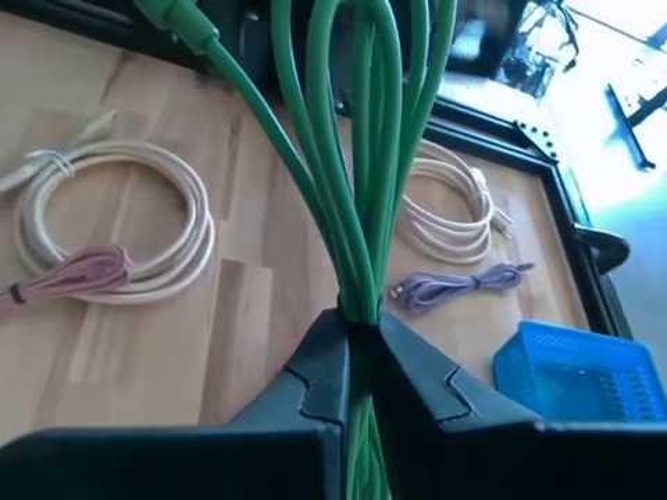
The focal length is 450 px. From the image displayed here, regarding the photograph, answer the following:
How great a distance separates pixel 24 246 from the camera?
0.311 m

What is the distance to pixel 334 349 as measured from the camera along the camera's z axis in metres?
0.082

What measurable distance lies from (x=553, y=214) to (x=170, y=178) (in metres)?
0.469

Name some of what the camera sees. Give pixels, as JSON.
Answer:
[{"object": "green cable", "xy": [361, 165]}]

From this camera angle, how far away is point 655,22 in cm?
356.1

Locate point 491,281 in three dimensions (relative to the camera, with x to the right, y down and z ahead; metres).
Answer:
(0.162, 0.032, 0.468)

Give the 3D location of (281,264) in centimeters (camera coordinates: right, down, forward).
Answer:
(-4.5, 1.3, 39.1)

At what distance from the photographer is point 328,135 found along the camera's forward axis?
0.302 ft

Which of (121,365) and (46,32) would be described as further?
(46,32)

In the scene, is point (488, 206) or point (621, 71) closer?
point (488, 206)

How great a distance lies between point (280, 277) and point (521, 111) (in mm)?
473

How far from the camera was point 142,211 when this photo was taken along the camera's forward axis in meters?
0.365

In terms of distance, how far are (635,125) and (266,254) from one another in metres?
3.367

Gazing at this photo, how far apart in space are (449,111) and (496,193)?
4.86 inches

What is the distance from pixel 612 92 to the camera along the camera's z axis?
10.073 ft

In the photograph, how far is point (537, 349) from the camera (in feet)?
1.355

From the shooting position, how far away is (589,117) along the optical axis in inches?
110.92

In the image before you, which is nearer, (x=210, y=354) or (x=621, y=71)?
(x=210, y=354)
